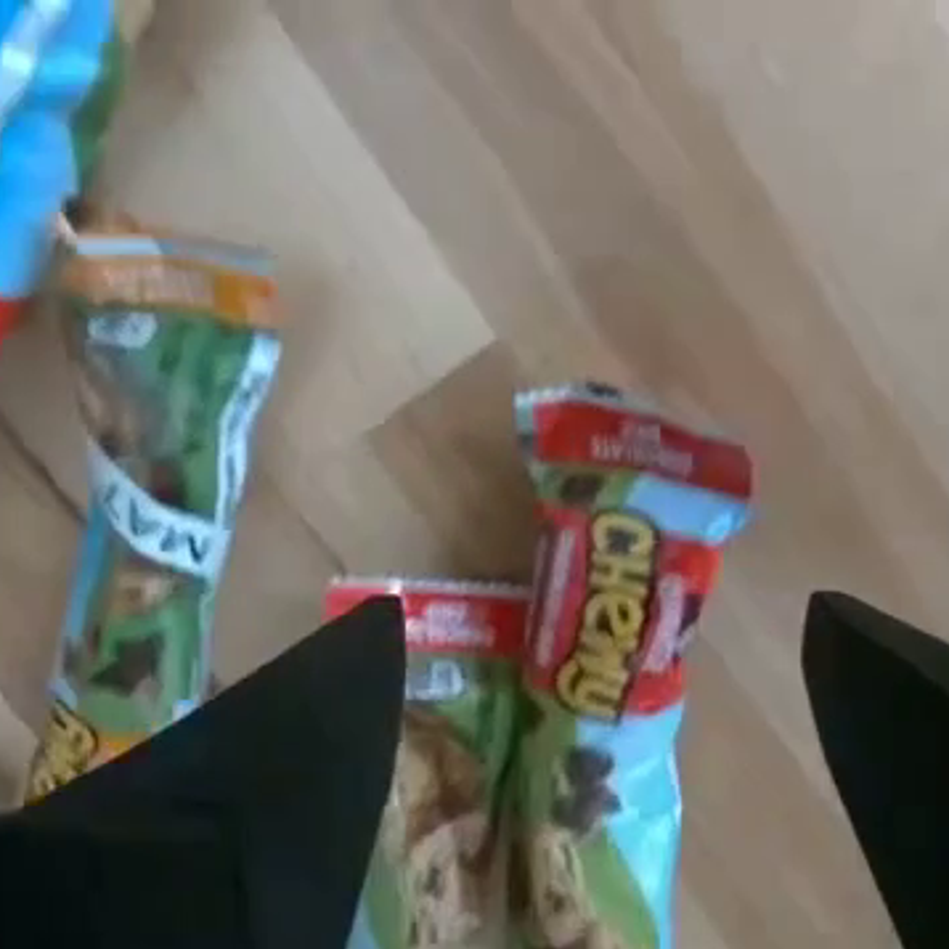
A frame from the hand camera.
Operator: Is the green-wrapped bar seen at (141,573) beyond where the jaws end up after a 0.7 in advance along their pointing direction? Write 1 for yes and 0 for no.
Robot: 1
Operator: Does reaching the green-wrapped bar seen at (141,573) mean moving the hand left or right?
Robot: Left
